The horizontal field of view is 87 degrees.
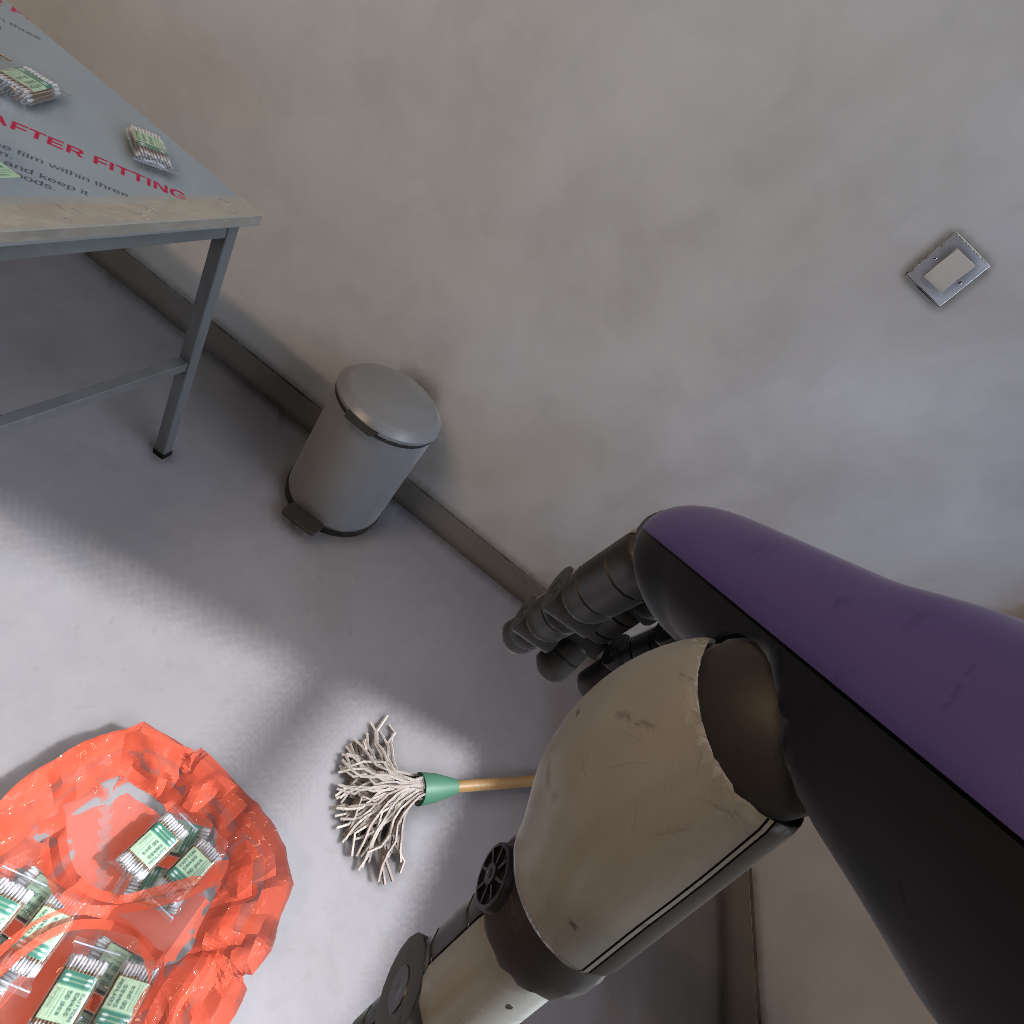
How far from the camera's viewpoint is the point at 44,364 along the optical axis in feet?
3.844

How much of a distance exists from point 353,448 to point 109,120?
63.0 centimetres

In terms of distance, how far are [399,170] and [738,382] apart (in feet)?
2.717

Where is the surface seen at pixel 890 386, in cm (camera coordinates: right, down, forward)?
(73.1, -24.2, 103.4)

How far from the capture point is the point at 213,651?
100.9 cm

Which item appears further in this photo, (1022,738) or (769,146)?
(769,146)

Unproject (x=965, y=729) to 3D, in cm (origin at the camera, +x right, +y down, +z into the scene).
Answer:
(6.5, 3.1, 7.7)

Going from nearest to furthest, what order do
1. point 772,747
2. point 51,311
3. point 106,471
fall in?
point 772,747, point 106,471, point 51,311

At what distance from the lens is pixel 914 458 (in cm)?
108.5

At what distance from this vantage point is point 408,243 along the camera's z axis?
1177 mm

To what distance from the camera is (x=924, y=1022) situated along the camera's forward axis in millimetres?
893

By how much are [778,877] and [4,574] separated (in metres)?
1.702

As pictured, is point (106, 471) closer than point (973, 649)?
No

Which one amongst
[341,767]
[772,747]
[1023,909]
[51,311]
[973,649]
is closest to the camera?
[1023,909]

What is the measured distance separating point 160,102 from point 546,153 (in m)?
0.891

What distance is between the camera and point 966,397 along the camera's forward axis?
100.6cm

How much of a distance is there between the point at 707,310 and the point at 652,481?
0.396 m

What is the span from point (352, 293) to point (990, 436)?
1.371 meters

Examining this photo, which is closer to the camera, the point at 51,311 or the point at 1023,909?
the point at 1023,909

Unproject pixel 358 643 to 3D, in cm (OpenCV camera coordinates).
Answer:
(-34.2, 29.3, 119.5)

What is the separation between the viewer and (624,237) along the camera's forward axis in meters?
1.045

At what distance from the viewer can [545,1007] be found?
963 millimetres

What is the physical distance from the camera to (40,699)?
82.3 centimetres
